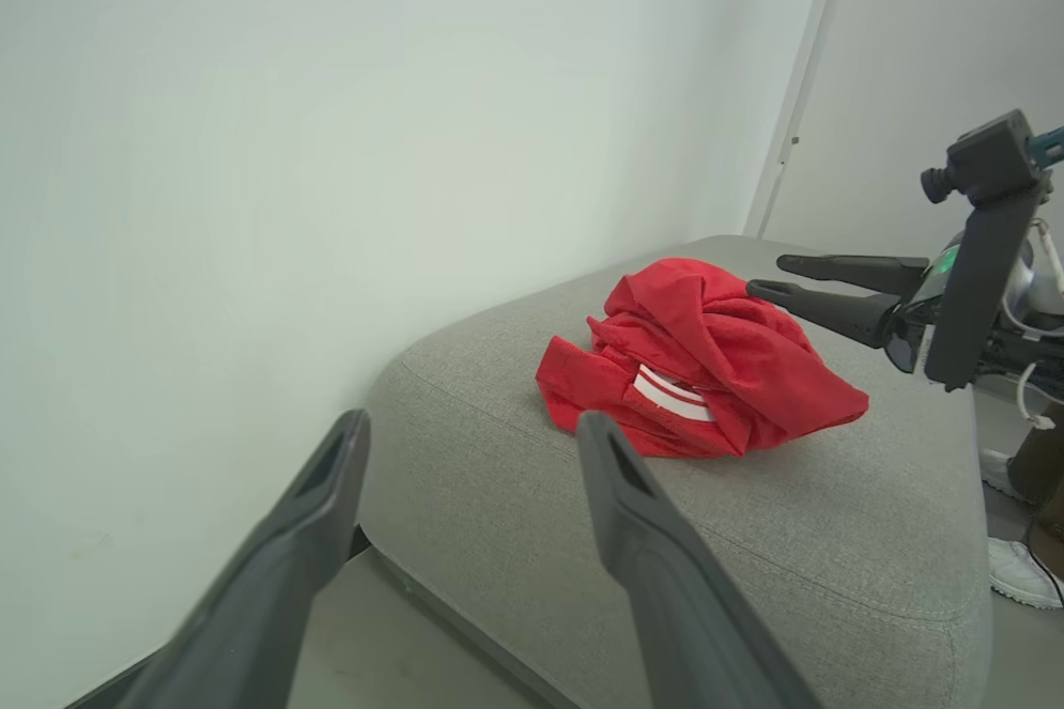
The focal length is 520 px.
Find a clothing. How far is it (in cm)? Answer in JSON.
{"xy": [703, 370], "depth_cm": 37.3}
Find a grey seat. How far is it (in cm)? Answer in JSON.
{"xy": [836, 517], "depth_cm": 36.3}
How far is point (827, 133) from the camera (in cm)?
115.5
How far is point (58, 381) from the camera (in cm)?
36.1
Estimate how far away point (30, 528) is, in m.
0.384
